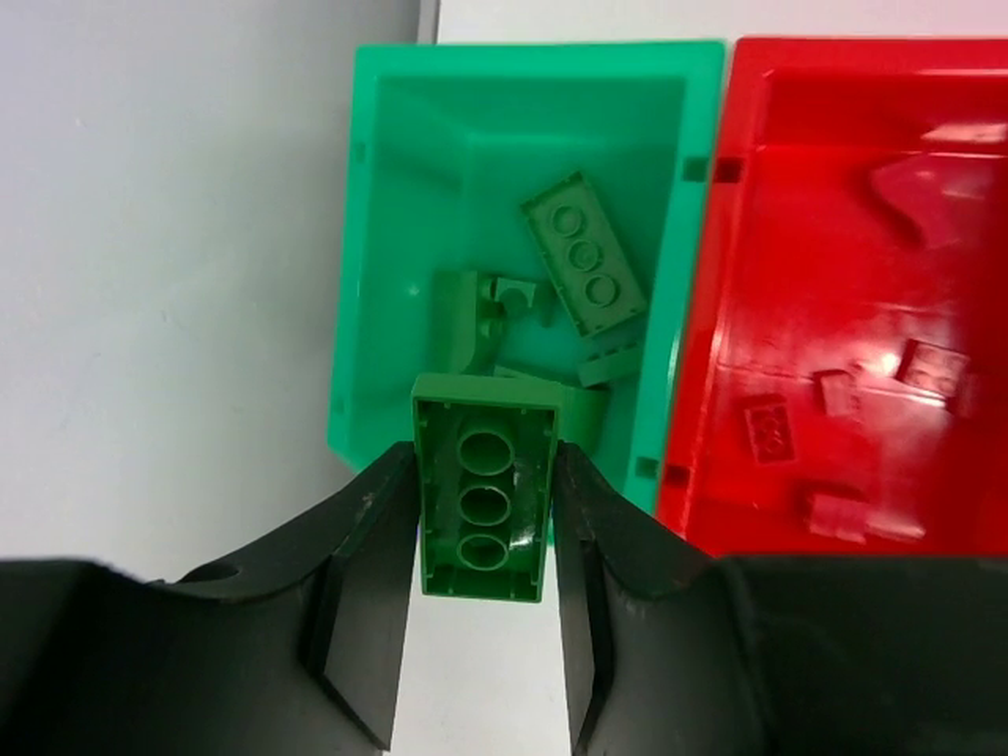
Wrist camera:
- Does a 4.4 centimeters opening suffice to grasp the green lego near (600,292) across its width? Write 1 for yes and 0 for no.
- 1
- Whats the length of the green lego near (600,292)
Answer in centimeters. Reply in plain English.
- The real-world length of the green lego near (600,292) comes to approximately 6.1 centimeters.
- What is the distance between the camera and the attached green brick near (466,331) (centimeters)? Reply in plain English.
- The camera is separated from the attached green brick near (466,331) by 24.6 centimeters.
